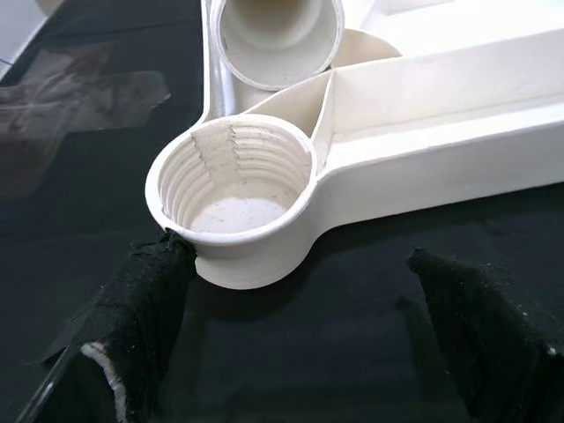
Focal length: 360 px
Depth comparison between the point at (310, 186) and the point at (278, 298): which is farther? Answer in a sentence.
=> I think the point at (278, 298).
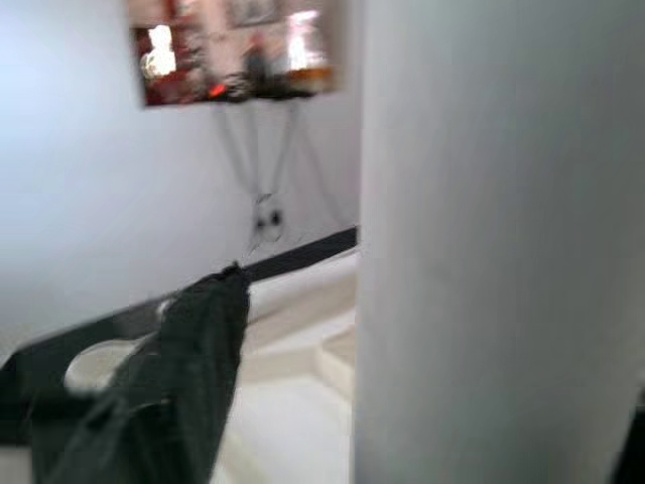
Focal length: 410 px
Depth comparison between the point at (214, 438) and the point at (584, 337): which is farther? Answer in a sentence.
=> I think the point at (214, 438).
